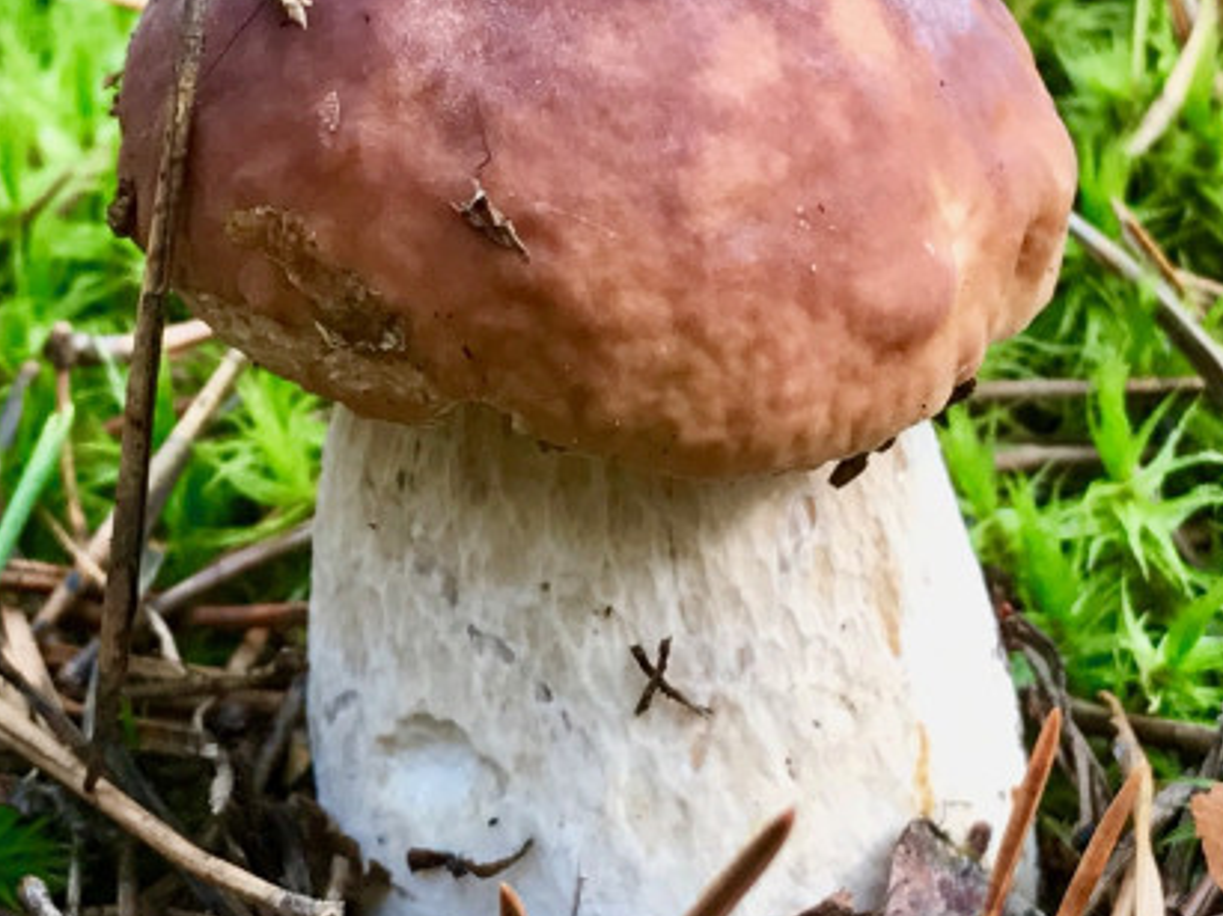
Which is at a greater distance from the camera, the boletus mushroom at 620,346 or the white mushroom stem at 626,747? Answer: white mushroom stem
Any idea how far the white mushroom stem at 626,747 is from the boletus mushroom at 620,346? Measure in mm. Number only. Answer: 36
